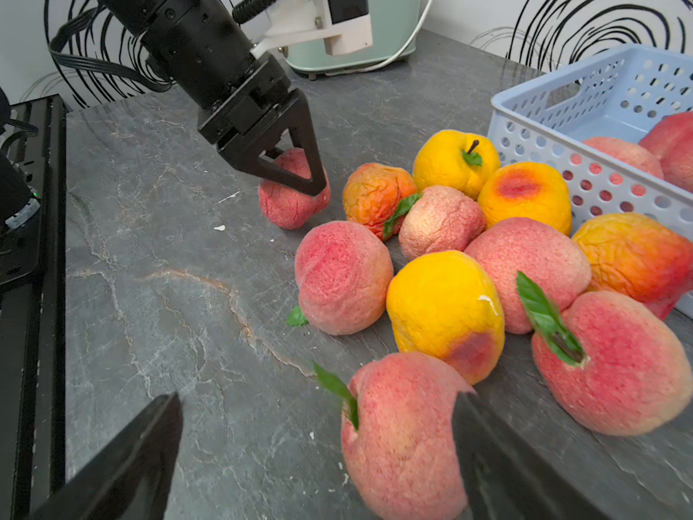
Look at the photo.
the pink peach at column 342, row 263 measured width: 6.4cm
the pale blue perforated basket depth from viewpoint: 40.5cm
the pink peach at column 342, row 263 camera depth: 20.4cm
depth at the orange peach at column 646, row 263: 20.3cm
